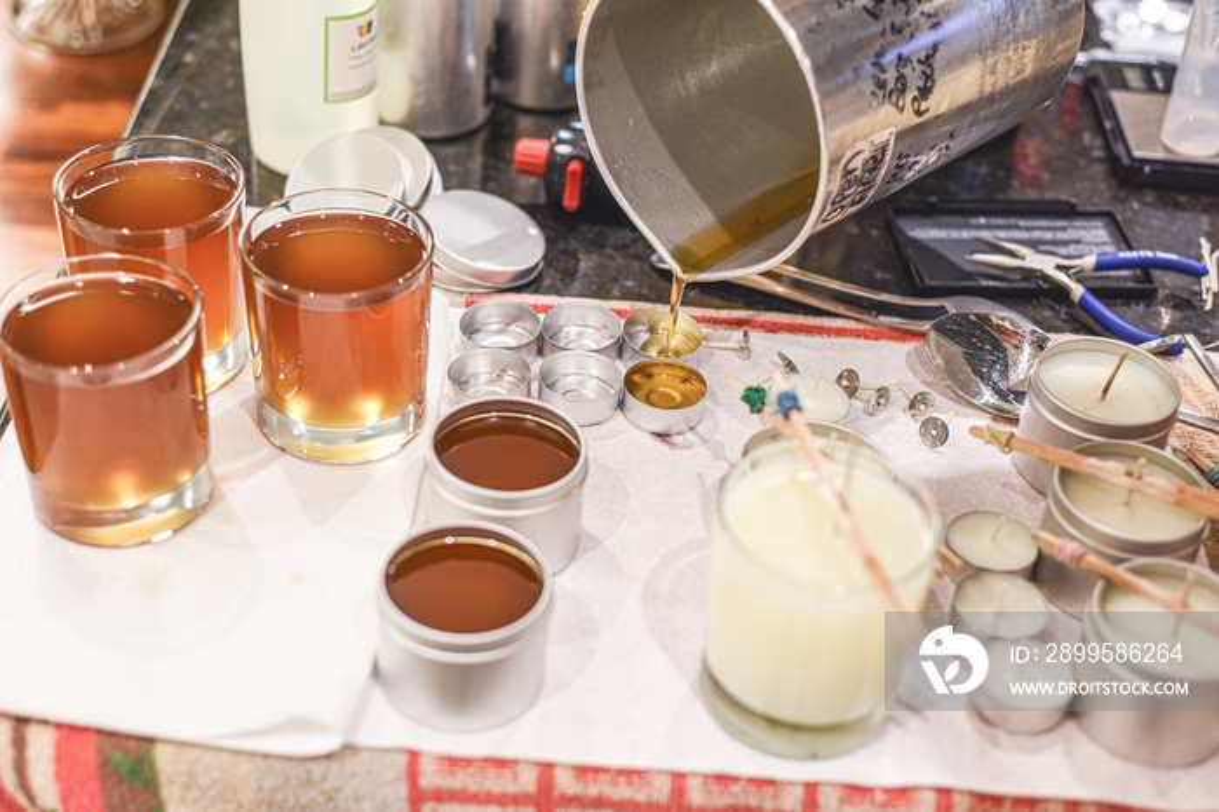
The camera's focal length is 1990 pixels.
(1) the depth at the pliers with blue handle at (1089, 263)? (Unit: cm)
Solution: I'd estimate 93.7 cm.
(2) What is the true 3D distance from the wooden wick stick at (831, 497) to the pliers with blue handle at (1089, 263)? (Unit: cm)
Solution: That's roughly 33.3 cm.
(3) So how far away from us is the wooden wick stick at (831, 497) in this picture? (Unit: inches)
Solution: 25.9 in.
